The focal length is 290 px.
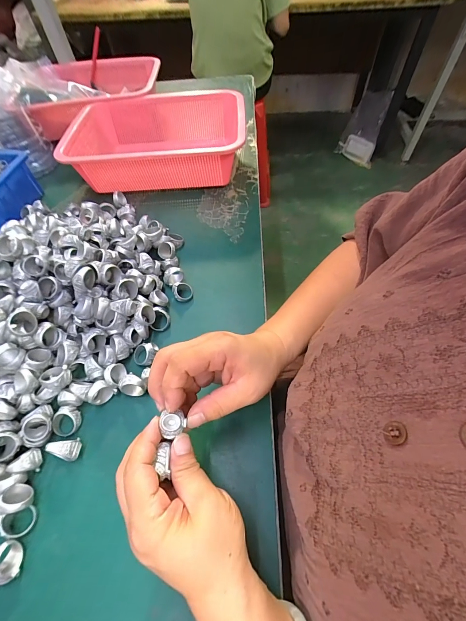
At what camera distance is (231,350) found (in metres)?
0.229

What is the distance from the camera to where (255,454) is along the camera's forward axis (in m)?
0.277

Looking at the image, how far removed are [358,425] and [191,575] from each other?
0.135m

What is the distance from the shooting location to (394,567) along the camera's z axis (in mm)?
132

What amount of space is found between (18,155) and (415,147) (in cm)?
219.2

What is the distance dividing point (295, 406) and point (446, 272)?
13.6 centimetres

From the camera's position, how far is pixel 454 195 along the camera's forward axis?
191 mm

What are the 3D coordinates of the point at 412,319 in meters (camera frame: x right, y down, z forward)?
(0.110, 0.005, 0.176)

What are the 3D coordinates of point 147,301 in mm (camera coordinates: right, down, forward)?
(-105, -12, 355)

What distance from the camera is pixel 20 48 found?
4.386 feet

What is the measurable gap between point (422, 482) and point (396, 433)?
2.5 centimetres

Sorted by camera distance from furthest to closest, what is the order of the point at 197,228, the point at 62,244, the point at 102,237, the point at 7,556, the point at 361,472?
1. the point at 197,228
2. the point at 102,237
3. the point at 62,244
4. the point at 7,556
5. the point at 361,472

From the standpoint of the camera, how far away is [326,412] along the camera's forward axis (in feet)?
0.648

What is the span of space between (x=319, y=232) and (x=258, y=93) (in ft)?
2.204

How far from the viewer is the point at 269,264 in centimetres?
134.5

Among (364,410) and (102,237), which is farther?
(102,237)

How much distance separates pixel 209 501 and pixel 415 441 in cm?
13.2

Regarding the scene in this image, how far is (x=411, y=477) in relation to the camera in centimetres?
14.5

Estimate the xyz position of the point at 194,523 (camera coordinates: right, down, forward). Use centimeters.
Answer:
(-2.4, 13.5, 18.1)

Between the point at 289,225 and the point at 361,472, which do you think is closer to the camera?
the point at 361,472

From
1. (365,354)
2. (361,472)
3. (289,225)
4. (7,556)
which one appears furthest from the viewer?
(289,225)

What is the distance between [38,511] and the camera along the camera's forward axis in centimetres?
25.9
